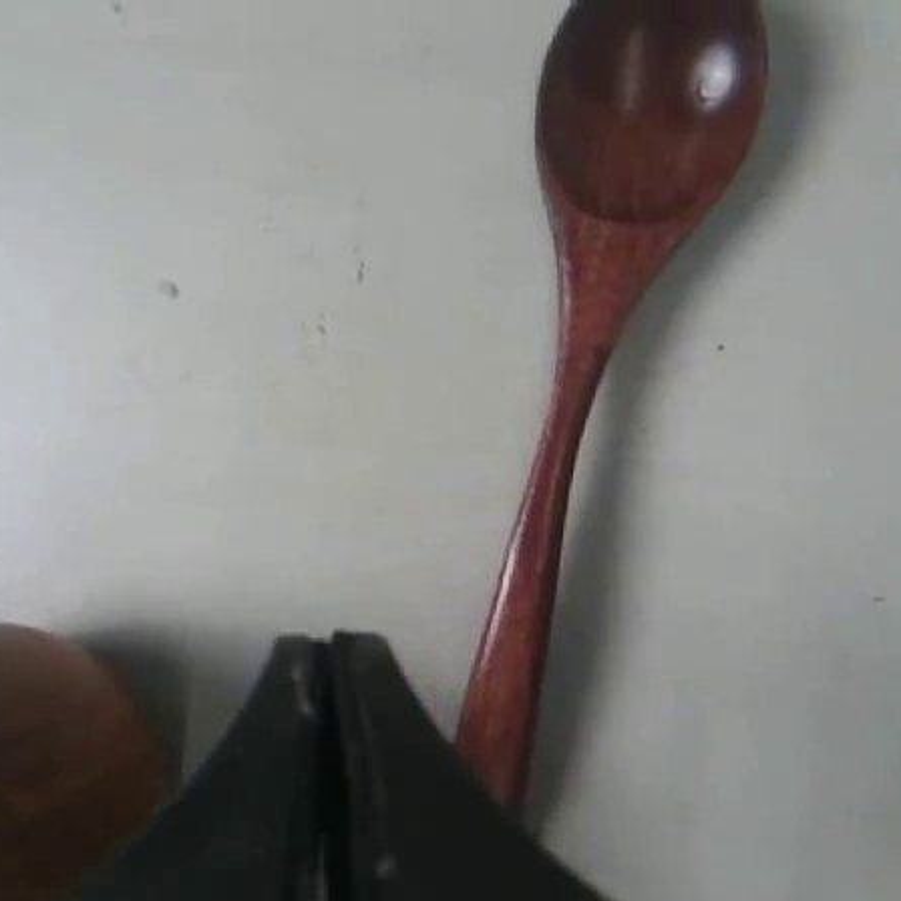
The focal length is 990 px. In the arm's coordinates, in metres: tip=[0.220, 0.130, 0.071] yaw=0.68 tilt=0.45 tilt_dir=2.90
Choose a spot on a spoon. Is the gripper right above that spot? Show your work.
Spoon: at (650, 95)
Spot straight below the gripper: (438, 600)
Gap right in the image ~ 0.038 m
Gap up in the image ~ 0.096 m
Image right, in the arm's axes = (cos(yaw), sin(yaw)) = (cos(0.68), sin(0.68)) = (0.778, 0.629)
Image up, in the arm's axes = (-sin(yaw), cos(yaw)) = (-0.629, 0.778)
Move = gap right * image right + gap up * image up = 0.038 * (0.778, 0.629) + 0.096 * (-0.629, 0.778) = (-0.031, 0.099) m
New position = tip + move = (0.220, 0.130) + (-0.031, 0.099) = (0.189, 0.229) m
Length of the move = sqrt((-0.031)**2 + 0.099**2) = 0.104 m
Lined up (within 0.02 m)? 0.104 >= 0.02, so no
